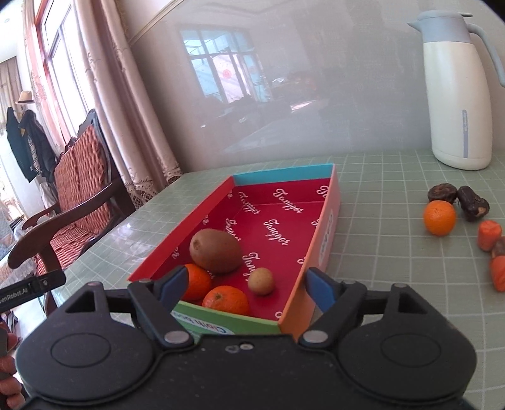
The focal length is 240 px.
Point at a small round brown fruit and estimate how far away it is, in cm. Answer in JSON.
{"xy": [260, 282], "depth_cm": 20.2}
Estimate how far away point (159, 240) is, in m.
0.38
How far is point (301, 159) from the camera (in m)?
0.49
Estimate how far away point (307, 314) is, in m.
0.15
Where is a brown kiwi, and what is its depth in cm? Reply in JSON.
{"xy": [214, 249], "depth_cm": 22.8}
